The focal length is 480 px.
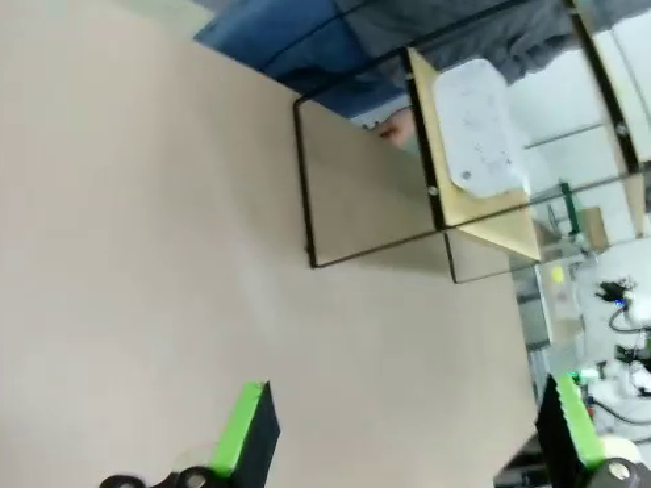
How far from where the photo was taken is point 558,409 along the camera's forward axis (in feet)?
0.373

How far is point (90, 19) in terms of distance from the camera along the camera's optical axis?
1.131ft

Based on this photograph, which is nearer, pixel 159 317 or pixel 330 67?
pixel 159 317

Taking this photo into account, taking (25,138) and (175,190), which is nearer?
(25,138)

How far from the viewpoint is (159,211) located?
1.219 feet

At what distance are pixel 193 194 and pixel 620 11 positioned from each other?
2.541 ft

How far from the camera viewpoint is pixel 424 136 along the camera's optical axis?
0.442 metres

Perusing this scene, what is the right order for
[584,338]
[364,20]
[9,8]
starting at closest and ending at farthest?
[9,8] → [364,20] → [584,338]

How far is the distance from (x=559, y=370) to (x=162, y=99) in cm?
219.5

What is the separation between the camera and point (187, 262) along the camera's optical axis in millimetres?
382

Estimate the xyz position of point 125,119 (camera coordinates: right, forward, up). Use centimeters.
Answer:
(-16.6, 36.1, 10.3)

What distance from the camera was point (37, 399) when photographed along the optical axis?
0.830 ft

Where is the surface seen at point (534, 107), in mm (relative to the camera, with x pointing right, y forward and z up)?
(1533, 3201, 1029)

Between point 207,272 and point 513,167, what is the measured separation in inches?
11.56

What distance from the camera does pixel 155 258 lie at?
0.358 meters

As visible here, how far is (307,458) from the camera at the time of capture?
1.400ft

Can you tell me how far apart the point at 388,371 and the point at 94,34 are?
0.497 metres

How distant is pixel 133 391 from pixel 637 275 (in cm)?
358.6

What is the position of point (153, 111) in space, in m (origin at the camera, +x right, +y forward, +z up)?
(-0.151, 0.386, 0.115)

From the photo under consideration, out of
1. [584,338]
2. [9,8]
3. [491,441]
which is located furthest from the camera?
[584,338]

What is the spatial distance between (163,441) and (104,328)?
93 mm

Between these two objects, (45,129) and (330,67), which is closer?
(45,129)

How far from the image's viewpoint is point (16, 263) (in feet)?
0.869
